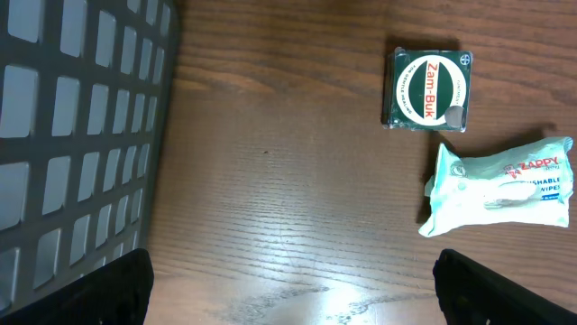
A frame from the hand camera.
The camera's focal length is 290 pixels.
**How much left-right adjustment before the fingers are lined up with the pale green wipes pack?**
0.171 m to the right.

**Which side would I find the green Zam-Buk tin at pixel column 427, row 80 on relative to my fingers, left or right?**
Right.

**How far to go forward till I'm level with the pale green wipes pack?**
0.124 m.

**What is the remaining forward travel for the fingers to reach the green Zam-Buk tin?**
0.167 m.

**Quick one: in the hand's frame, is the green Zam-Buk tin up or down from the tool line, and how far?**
0.029 m up.

